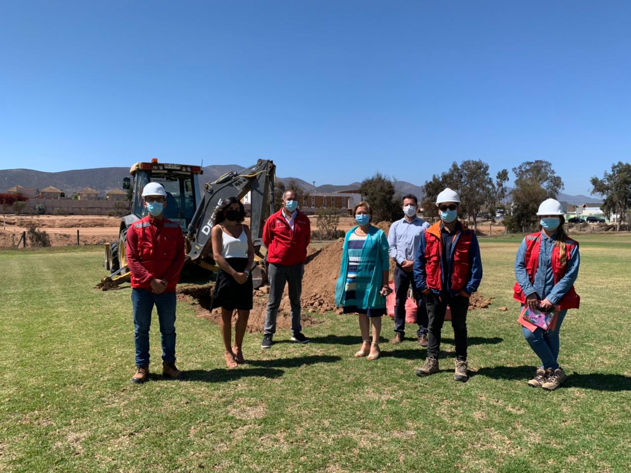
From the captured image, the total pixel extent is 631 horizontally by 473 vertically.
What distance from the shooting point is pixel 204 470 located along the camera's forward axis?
292cm

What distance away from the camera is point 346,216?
64.0m

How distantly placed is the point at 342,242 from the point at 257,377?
697 centimetres

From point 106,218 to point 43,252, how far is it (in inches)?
1599

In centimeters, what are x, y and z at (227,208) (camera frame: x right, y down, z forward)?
(-94, -30, 471)

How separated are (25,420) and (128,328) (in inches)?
118

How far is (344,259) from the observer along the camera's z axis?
527 cm

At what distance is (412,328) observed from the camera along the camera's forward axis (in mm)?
6647

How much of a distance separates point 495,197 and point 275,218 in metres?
60.1

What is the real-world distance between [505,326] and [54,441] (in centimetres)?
595

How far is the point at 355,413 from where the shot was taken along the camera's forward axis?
3.74 metres

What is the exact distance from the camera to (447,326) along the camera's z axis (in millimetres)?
6690

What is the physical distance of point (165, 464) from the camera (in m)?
2.97

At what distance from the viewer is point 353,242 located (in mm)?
5164

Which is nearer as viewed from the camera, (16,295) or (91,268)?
(16,295)

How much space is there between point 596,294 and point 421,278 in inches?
272

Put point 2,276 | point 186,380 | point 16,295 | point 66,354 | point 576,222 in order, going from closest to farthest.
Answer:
point 186,380, point 66,354, point 16,295, point 2,276, point 576,222

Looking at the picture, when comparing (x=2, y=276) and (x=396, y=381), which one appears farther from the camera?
(x=2, y=276)

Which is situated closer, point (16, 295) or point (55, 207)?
point (16, 295)

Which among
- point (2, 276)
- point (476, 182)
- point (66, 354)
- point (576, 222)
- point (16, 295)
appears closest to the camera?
point (66, 354)

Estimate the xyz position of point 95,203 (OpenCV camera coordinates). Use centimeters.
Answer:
(-3917, -583, 7802)

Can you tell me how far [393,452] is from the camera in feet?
10.3

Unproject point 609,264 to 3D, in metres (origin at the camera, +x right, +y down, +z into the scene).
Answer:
(9.96, 0.96, 14.84)
